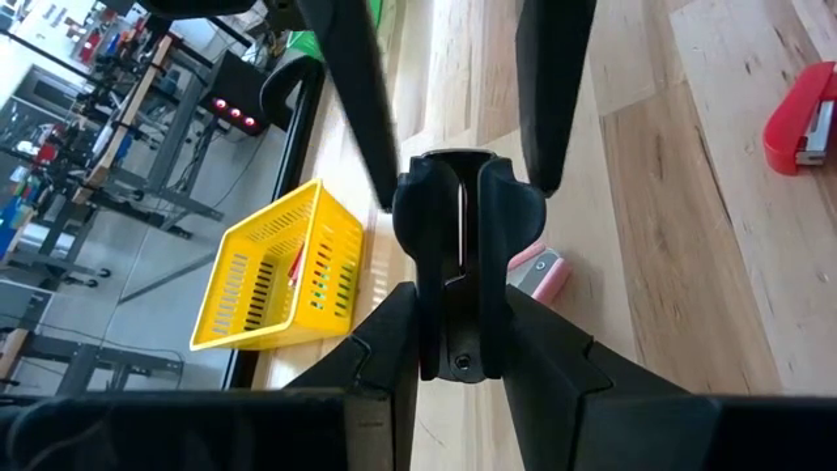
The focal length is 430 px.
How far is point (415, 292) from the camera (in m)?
0.100
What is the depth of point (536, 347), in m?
0.076
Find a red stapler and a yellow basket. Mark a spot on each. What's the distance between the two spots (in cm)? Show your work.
Red stapler: pixel (798, 128), depth ≈ 15.4 cm
Yellow basket: pixel (266, 312), depth ≈ 39.7 cm
Difference in the image plane ≈ 30.4 cm
Depth difference = 39.7 - 15.4 = 24.3 cm
Straight-line distance = √(difference in the image plane² + depth difference²) = √(30.4² + 24.3²) = 38.9 cm
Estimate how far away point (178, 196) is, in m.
3.246
